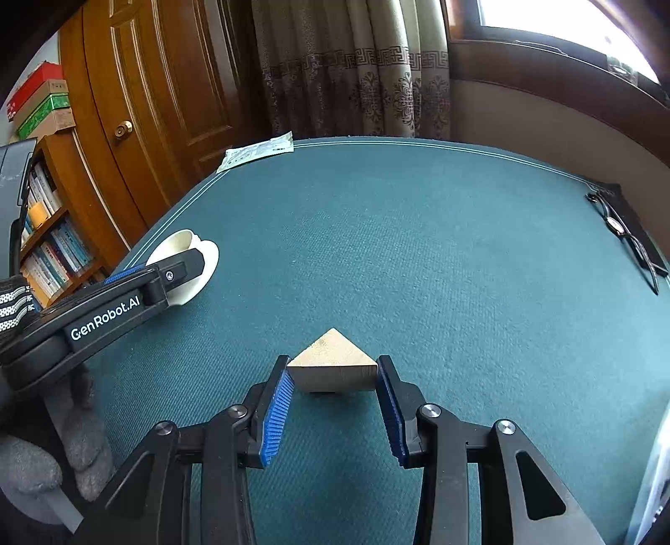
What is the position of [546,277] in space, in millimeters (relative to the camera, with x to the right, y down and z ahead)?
(163, -14, 152)

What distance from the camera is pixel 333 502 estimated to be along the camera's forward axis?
92 millimetres

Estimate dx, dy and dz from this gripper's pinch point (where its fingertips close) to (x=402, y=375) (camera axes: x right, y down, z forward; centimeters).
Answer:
(3.4, 0.6, 0.2)

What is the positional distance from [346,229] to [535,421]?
0.201 m

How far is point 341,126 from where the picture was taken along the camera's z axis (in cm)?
64.3

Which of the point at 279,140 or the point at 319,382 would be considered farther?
the point at 279,140

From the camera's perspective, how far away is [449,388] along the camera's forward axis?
12.1 cm

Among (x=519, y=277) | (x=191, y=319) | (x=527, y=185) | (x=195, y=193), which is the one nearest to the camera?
(x=519, y=277)

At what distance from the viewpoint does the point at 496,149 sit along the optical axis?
0.314 metres

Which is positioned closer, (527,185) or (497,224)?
(497,224)

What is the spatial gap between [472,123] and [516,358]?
1.986 ft

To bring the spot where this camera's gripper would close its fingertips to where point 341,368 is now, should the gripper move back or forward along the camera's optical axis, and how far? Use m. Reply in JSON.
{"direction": "back", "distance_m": 0.028}

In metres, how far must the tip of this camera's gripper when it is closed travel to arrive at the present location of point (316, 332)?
0.034

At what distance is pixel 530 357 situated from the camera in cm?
11.9

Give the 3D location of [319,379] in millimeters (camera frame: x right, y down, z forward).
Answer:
(-8, 37, 109)

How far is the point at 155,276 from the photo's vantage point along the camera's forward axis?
0.089 meters

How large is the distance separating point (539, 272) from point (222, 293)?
253 mm

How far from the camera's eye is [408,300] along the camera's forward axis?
0.530 ft

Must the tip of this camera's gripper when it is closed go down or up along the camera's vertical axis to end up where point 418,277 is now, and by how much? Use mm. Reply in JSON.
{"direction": "up", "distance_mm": 49}

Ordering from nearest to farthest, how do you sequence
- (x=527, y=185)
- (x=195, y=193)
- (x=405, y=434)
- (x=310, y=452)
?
1. (x=405, y=434)
2. (x=310, y=452)
3. (x=527, y=185)
4. (x=195, y=193)

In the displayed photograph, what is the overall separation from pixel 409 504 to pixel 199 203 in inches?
15.74

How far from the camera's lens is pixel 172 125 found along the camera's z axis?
2.104ft

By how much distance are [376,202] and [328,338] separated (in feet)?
0.573

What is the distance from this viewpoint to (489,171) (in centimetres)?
26.5

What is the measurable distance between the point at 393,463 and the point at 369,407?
0.032 metres

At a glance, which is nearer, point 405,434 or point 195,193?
point 405,434

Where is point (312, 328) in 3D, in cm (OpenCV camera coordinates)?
(-1.5, 2.0, 15.9)
